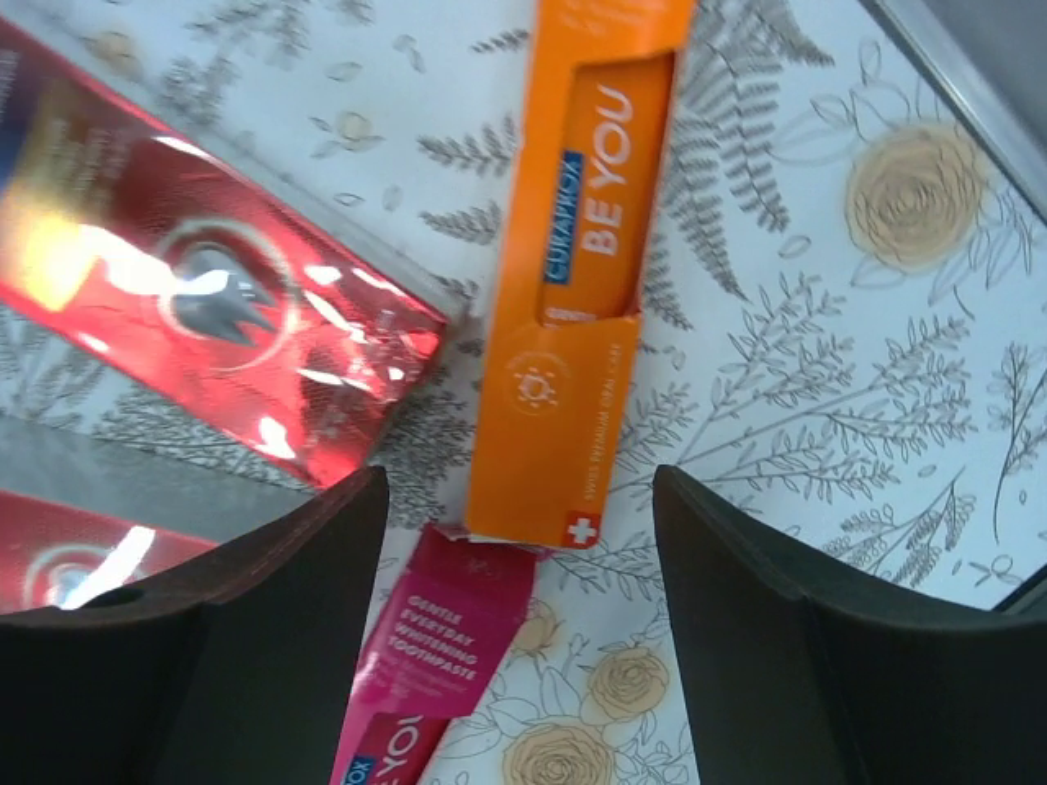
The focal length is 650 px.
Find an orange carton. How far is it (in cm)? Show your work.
Location: (565, 331)
Endpoints: (503, 256), (639, 277)
Size in pixels = √((639 − 503)² + (277 − 256)²) = 138 px
True size ≈ 3.4 cm
Depth = focal length × true size ÷ size in pixels = 650 × 3.4 ÷ 138 = 16.0 cm
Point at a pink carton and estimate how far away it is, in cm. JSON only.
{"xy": [452, 617], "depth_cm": 16.8}
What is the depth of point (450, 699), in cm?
17.3
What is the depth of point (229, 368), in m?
0.148
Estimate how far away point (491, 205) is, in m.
0.180
